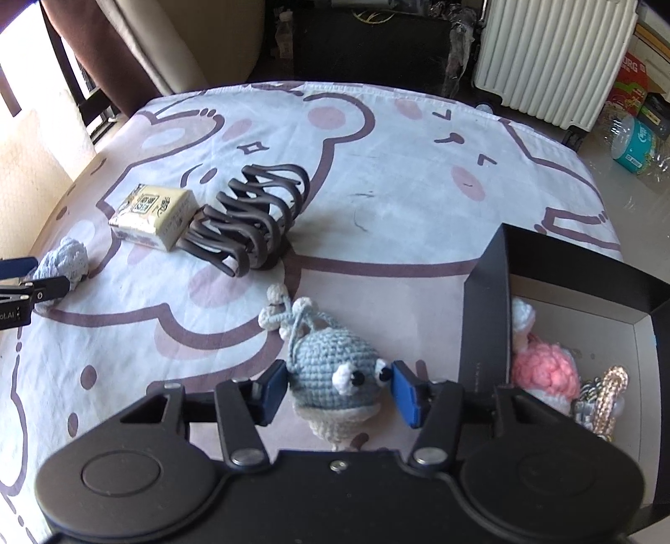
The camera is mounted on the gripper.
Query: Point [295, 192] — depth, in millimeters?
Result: 202
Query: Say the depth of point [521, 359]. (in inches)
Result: 5.7
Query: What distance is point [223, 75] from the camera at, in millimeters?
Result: 513
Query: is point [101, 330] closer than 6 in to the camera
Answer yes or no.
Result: No.
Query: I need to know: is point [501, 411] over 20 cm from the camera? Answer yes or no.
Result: No.
